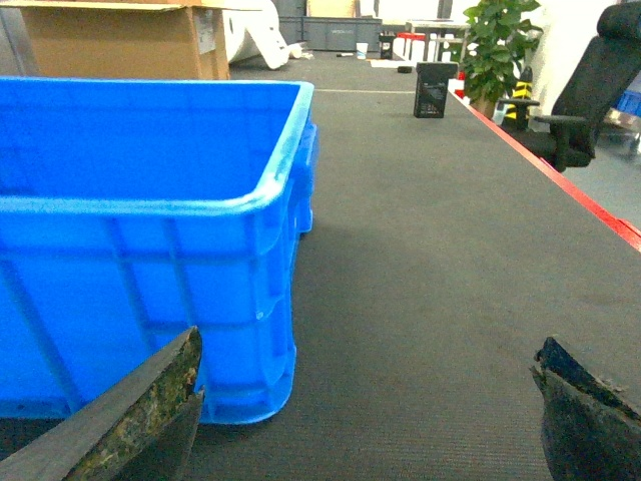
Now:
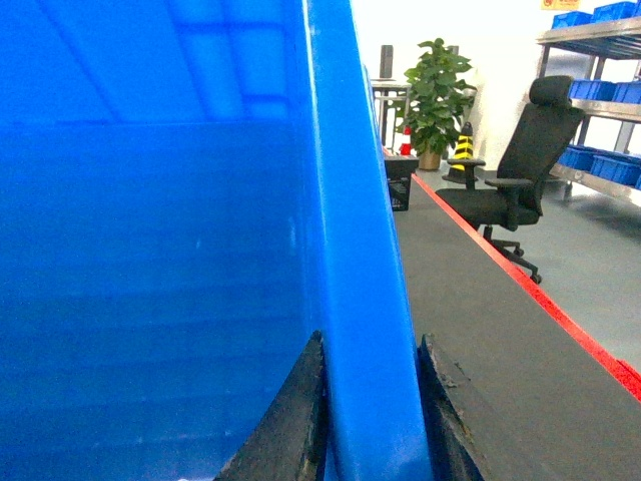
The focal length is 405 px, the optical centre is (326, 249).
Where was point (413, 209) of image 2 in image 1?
[448, 117]
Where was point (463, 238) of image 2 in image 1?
[493, 139]
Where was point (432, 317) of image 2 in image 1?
[447, 184]
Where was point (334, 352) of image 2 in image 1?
moved
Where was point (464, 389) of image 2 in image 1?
on the gripper
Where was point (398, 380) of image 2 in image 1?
moved
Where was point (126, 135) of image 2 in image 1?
out of view
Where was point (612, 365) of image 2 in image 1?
[614, 221]
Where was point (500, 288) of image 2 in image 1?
[520, 171]
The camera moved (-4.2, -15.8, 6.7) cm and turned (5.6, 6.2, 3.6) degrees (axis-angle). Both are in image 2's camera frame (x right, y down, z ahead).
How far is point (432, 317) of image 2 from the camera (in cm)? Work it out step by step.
Match in image 1: (447, 184)
Lens distortion: small
Corrected for the turn = (447, 184) rotated by (-5.6, -6.2, -3.6) degrees = (397, 219)
Parallax in y = 219 - 317 = -98 px
Pixels from centre = 219 - 249 = -30 px
Depth = (focal length · move down - pixels from centre · move ahead) / parallax = (405 · (-15.8) - (-30) · 6.7) / (-98) = (-6399 - (-201)) / (-98) = -6198 / (-98) = 63.2 cm
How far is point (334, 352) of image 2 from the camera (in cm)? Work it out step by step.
Match in image 1: it moved, so can't triangulate
Depth by eye ≈ 7.7 cm
